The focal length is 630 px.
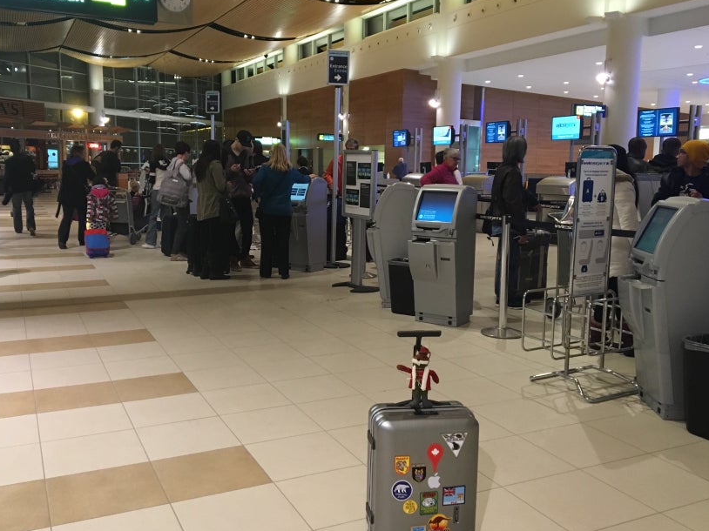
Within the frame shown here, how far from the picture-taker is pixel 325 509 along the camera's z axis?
2499mm

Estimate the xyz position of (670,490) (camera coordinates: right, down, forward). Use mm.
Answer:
(1355, 966, 2700)

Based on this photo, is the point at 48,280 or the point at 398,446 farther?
the point at 48,280

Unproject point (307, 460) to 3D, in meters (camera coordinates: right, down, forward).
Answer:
(-0.22, 0.91, 2.92)

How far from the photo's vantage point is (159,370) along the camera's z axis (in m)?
4.24

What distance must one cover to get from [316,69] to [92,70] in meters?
11.8

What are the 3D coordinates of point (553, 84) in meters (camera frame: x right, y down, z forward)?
(6.32, -5.74, 19.90)

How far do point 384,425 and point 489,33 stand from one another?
14.5m

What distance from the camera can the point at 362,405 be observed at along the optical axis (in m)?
3.62

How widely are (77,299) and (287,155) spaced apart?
2917 mm

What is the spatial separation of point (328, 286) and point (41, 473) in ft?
15.0

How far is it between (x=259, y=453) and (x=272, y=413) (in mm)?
499

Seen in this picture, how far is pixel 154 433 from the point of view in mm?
3225

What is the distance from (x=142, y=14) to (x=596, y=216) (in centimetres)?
472

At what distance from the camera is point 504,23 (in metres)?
14.4

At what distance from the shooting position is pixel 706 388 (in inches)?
124

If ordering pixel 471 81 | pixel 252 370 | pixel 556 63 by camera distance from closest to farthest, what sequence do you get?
1. pixel 252 370
2. pixel 556 63
3. pixel 471 81

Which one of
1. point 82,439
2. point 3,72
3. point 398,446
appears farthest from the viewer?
point 3,72

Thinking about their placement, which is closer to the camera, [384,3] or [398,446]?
[398,446]

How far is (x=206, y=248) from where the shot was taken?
7526 mm

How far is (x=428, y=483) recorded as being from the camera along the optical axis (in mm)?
2118

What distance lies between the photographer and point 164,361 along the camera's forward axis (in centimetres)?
443

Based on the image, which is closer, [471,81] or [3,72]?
[471,81]
